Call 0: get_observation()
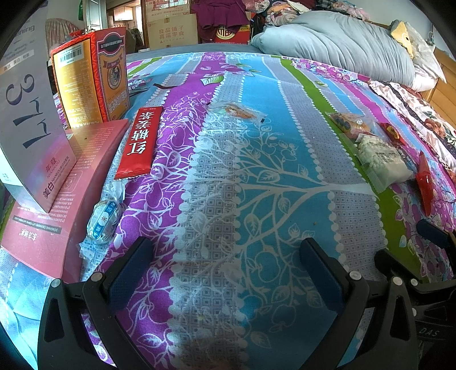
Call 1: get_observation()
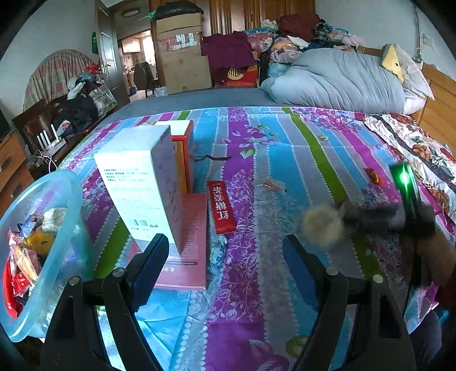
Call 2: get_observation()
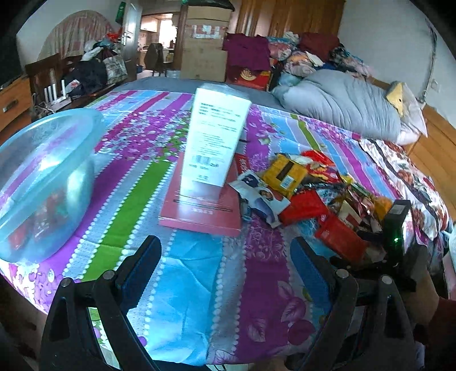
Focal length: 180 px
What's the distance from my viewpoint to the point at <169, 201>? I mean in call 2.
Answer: Close to 25.7cm.
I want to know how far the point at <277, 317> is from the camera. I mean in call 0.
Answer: 7.7cm or so.
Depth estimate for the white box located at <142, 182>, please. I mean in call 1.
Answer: It's about 14.4cm away.
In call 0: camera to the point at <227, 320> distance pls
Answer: Looks like 7.4cm.
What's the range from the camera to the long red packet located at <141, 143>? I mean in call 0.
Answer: It's roughly 14.9cm from the lens.
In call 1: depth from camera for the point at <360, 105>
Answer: Estimated at 64.2cm.
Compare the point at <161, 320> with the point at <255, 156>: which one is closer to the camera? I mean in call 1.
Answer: The point at <161, 320> is in front.
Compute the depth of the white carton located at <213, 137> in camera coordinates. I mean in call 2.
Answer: 20.7cm, roughly.
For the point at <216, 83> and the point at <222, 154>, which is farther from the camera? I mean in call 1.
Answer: It's the point at <216, 83>.
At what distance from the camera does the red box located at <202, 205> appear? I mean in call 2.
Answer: I'd estimate 26.8cm.
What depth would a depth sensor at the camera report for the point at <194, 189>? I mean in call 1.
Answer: That's 35.8cm.
